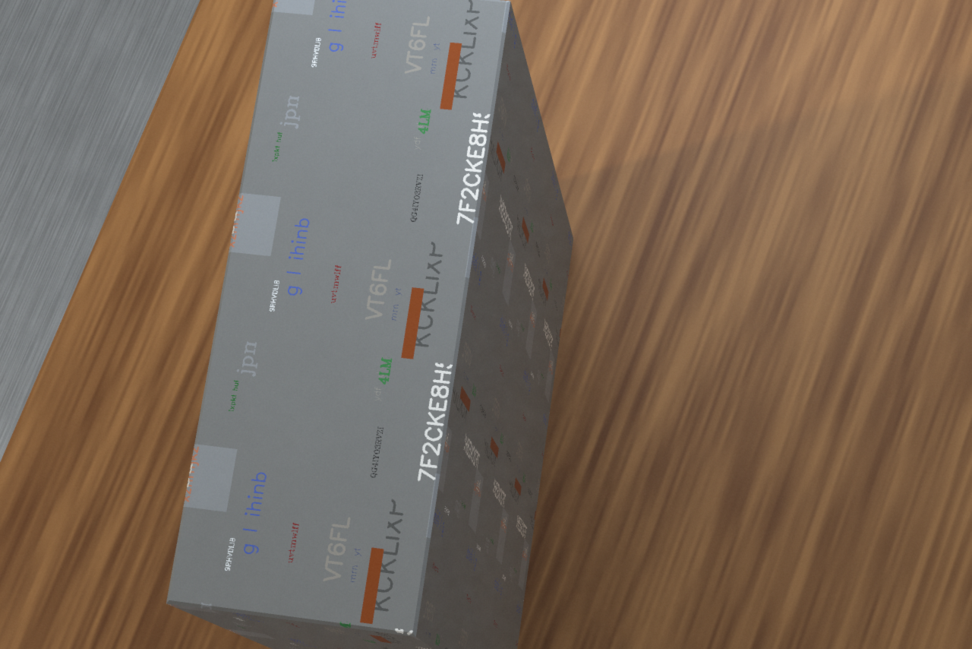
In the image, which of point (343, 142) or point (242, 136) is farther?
point (242, 136)

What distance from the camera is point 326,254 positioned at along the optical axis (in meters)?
0.506

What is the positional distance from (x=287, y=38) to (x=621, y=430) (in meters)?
0.233

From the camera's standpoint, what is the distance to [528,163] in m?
0.583

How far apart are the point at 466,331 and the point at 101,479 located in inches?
10.11

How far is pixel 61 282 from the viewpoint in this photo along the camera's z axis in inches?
54.58

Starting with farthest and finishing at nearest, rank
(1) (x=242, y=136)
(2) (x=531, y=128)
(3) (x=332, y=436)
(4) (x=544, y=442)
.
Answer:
(1) (x=242, y=136) → (4) (x=544, y=442) → (2) (x=531, y=128) → (3) (x=332, y=436)

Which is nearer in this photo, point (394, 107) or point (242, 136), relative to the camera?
point (394, 107)

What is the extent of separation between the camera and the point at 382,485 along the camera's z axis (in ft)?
1.608

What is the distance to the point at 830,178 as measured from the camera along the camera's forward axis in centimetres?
71.6

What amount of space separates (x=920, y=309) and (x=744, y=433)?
0.245ft

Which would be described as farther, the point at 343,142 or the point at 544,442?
the point at 544,442

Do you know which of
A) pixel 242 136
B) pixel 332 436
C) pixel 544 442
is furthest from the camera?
pixel 242 136

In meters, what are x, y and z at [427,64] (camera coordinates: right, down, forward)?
(-0.015, -0.066, 0.516)

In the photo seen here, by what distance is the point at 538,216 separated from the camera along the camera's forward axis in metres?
0.620

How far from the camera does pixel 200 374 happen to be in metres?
0.725

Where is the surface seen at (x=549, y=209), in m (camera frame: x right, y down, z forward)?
(0.020, -0.037, 0.644)

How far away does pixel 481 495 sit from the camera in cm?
56.4

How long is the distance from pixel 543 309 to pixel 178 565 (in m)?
0.200

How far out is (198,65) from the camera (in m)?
0.755

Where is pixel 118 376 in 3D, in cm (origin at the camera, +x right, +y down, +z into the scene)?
(-13.2, 1.9, 72.9)

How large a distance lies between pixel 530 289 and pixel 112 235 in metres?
0.196

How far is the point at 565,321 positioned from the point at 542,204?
0.317 ft
